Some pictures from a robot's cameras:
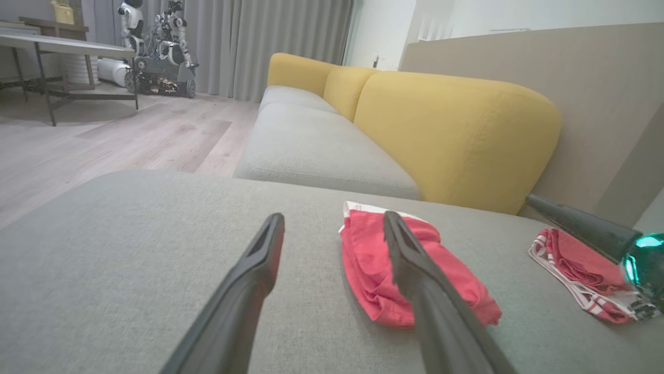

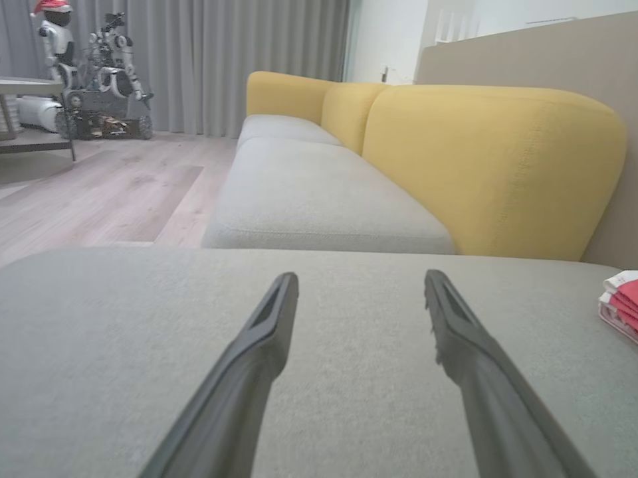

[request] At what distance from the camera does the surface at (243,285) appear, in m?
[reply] Around 0.39m
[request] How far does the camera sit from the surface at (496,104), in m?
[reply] Around 0.72m
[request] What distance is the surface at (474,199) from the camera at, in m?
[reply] Around 0.74m
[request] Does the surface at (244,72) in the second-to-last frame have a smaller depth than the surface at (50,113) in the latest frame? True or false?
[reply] False
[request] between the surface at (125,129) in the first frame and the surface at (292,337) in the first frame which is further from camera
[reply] The surface at (125,129) in the first frame
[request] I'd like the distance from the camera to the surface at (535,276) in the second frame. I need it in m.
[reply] Around 0.48m
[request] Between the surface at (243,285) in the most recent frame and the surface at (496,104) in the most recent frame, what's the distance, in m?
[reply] Around 0.70m
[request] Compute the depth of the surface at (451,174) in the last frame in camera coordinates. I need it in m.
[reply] Around 0.84m
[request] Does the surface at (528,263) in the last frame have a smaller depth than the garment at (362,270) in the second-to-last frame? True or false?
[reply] False
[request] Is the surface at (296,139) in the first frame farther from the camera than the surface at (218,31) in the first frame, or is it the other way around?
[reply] The surface at (218,31) in the first frame
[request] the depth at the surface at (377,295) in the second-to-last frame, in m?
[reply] Around 0.24m
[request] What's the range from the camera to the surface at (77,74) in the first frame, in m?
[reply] Around 2.34m
